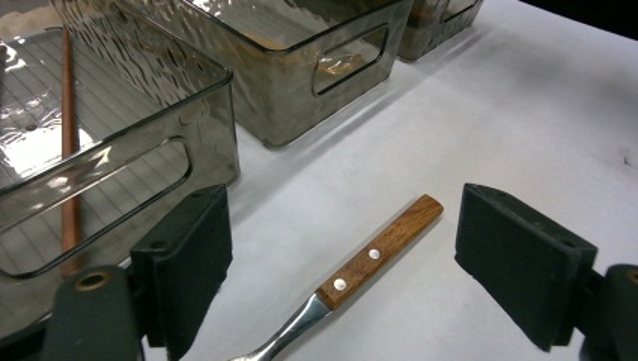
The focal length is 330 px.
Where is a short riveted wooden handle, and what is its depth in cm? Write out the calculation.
Location: (343, 282)
Opposite edges: (371, 242), (389, 261)
Size in the image = √((389 - 371)² + (261 - 242)²) = 26 px
Physical size ≈ 1.3 cm
Depth = focal length × physical size / size in the image = 330 × 1.3 / 26 = 16.5 cm
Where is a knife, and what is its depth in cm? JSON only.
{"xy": [407, 227], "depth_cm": 19.0}
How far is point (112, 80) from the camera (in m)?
0.260
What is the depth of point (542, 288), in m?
0.071
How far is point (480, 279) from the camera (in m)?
0.090
